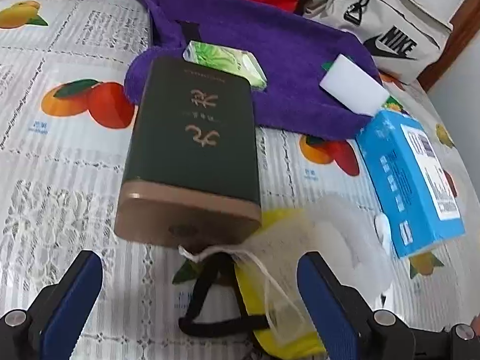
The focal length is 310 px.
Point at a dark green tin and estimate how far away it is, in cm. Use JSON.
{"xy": [195, 147], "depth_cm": 17.7}
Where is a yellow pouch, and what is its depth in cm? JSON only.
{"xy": [298, 349], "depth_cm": 16.2}
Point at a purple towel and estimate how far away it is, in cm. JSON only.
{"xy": [280, 51], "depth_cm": 39.0}
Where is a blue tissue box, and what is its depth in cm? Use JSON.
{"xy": [411, 177], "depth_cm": 25.4}
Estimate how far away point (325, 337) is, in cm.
8.2
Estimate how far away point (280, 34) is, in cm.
41.8
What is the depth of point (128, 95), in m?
0.257
